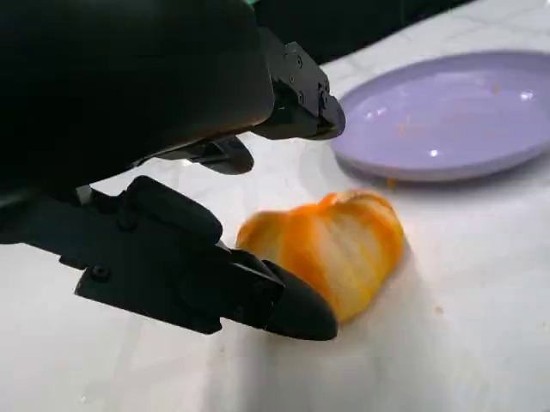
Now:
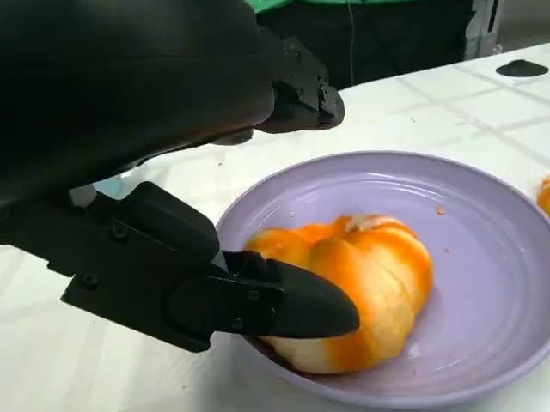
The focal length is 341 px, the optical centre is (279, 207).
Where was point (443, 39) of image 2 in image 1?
out of view
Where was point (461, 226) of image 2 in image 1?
[518, 91]
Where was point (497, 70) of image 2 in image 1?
out of view
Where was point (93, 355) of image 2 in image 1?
[257, 203]
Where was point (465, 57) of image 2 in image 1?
out of view
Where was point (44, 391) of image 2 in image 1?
[233, 221]
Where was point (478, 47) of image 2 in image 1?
out of view
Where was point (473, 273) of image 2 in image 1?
[530, 115]
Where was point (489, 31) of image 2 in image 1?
out of view
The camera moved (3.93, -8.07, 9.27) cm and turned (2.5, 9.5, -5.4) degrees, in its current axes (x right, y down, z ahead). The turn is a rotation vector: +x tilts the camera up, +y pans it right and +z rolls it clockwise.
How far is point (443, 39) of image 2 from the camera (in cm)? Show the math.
Match in image 1: out of view, so can't triangulate
Estimated depth ≈ 75.5 cm
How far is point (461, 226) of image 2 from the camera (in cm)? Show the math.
Match in image 1: (518, 91)
Lens distortion: small
Without the rotation = (518, 91) rotated by (-2.5, -9.5, 5.4) degrees = (448, 135)
Parallax in y = 135 - 226 = -91 px
Pixels from centre = 135 - 207 = -72 px
Depth = (focal length * move down - pixels from centre * move ahead) / parallax = (341 * (-8.07) - (-72) * 9.27) / (-91) = (-2751.87 - (-667.44)) / (-91) = -2084.43 / (-91) = 22.9 cm
